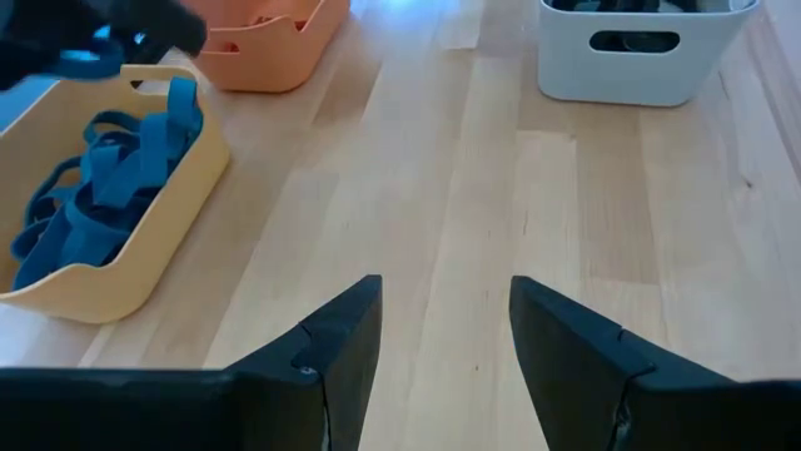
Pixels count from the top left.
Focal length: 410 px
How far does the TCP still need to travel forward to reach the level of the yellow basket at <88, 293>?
5 inches
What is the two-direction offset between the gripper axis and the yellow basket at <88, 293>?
Left 8 inches, then down 3 inches
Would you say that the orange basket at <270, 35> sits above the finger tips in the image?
Yes
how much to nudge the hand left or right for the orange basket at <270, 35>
Left 5 inches
